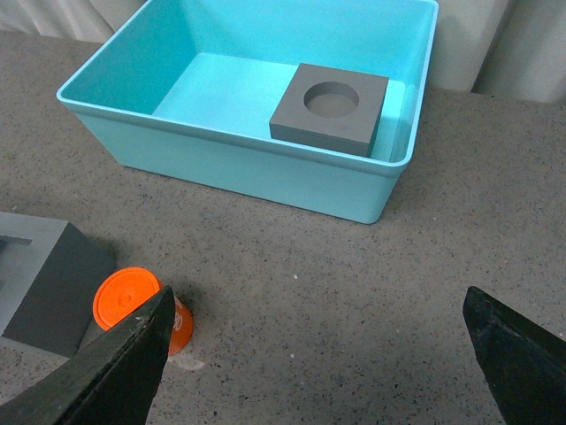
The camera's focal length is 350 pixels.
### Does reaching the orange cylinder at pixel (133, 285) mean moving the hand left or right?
Left.

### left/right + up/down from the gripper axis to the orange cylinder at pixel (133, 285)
Left: 11.1 cm / down: 9.1 cm.

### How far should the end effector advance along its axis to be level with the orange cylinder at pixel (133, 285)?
10.8 cm.

